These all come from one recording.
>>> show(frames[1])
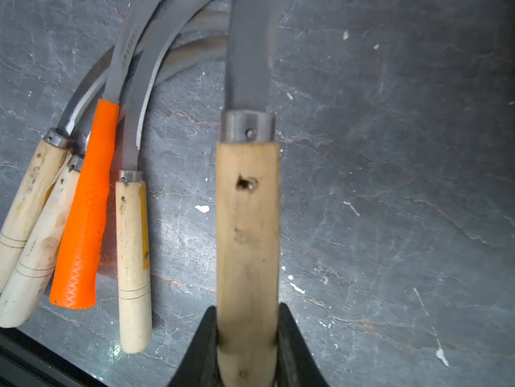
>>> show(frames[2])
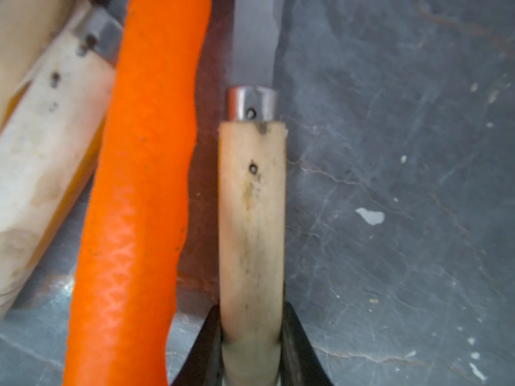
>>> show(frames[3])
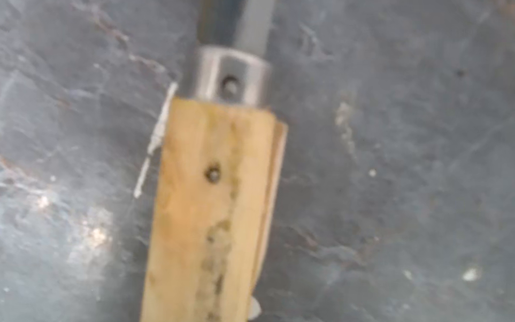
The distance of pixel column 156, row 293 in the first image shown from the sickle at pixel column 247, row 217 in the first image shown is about 16.7 cm.
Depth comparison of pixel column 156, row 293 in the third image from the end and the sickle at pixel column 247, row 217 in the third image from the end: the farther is pixel column 156, row 293 in the third image from the end.
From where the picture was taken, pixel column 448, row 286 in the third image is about 9.5 cm away.
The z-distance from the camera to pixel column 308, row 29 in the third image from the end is 15.5 cm.
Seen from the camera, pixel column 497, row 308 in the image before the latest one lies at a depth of 9.8 cm.
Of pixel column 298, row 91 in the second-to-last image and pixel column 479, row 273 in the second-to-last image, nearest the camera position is pixel column 298, row 91 in the second-to-last image.
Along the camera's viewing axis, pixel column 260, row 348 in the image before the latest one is 7.5 cm out.
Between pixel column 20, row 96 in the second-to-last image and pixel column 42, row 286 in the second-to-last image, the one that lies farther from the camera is pixel column 42, row 286 in the second-to-last image.
